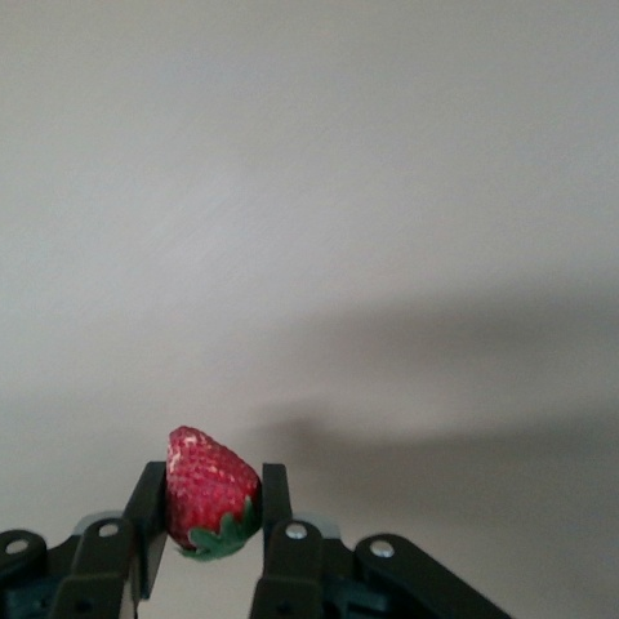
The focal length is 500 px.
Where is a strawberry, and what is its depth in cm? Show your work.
Location: (208, 499)
Edge pixels: (213, 439), (213, 559)
Apparent size = 559 - 439 = 120 px
Physical size ≈ 3.3 cm
Depth = focal length * physical size / apparent size = 500 * 3.3 / 120 = 13.8 cm
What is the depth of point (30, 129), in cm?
22.3
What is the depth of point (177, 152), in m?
0.211
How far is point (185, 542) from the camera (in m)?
0.137
